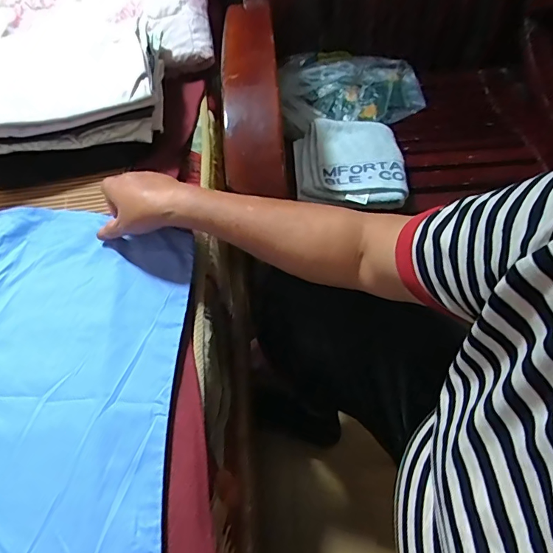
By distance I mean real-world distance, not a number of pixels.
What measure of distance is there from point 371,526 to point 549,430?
0.607m

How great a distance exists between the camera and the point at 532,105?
888 millimetres

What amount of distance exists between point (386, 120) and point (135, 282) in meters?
0.602

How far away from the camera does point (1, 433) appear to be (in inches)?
17.70

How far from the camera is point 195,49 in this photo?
2.345ft

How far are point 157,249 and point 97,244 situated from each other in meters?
0.080

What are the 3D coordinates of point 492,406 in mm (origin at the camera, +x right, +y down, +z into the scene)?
(144, 86, 294)

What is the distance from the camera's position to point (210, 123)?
0.702 metres

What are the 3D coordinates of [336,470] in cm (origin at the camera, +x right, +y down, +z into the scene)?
(11.0, 35.5, 81.3)

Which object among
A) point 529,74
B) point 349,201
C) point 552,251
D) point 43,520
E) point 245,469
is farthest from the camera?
point 529,74

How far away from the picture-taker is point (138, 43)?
1.972 ft

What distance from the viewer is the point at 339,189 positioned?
27.84 inches

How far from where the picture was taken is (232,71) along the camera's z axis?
0.585 m

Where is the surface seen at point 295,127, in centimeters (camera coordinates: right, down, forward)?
(3.6, -28.5, 84.8)

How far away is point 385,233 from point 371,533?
0.576 m

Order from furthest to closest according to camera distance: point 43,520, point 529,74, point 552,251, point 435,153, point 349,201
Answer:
point 529,74
point 435,153
point 349,201
point 43,520
point 552,251

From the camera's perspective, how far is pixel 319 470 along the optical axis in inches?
32.07

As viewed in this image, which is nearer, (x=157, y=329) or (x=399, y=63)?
(x=157, y=329)

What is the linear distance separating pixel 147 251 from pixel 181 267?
0.052m

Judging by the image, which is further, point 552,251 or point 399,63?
point 399,63

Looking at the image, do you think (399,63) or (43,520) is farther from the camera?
(399,63)

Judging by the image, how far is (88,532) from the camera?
39.7 centimetres

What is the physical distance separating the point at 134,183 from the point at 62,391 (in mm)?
243
